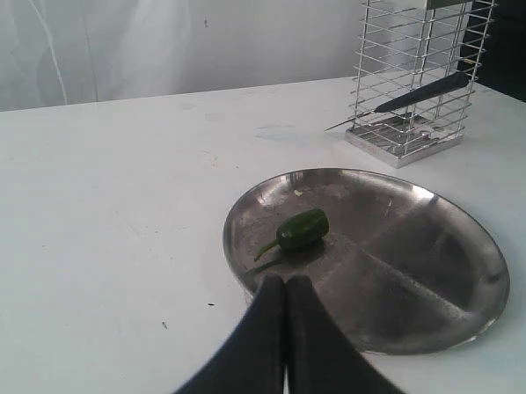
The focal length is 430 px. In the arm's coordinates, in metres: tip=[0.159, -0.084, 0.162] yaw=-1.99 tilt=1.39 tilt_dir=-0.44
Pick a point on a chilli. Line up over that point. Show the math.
Chilli: at (301, 229)
Going straight down, the gripper lands: below the image
Error right in the image: about 0.033 m
Error up in the image: about 0.231 m
Image right, in the arm's axes = (cos(yaw), sin(yaw)) = (cos(-1.99), sin(-1.99)) = (-0.407, -0.913)
Image up, in the arm's axes = (-sin(yaw), cos(yaw)) = (0.913, -0.407)
Move = error right * image right + error up * image up = 0.033 * (-0.407, -0.913) + 0.231 * (0.913, -0.407) = (0.197, -0.124) m
Goal = tip + move = (0.159, -0.084) + (0.197, -0.124) = (0.356, -0.208) m
Length of the move = sqrt(0.197^2 + (-0.124)^2) = 0.233 m
Lined up before moving (within 0.02 m)? 0.233 >= 0.02, so no
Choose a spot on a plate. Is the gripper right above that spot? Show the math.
Plate: at (413, 281)
Going straight down, the gripper lands: below the image
Error right in the image: about 0.129 m
Error up in the image: about 0.191 m
Image right, in the arm's axes = (cos(yaw), sin(yaw)) = (cos(-1.99), sin(-1.99)) = (-0.407, -0.913)
Image up, in the arm's axes = (-sin(yaw), cos(yaw)) = (0.913, -0.407)
Move = error right * image right + error up * image up = 0.129 * (-0.407, -0.913) + 0.191 * (0.913, -0.407) = (0.122, -0.196) m
Goal = tip + move = (0.159, -0.084) + (0.122, -0.196) = (0.281, -0.280) m
Length of the move = sqrt(0.122^2 + (-0.196)^2) = 0.231 m
Lined up (within 0.02 m)? 0.231 >= 0.02, so no
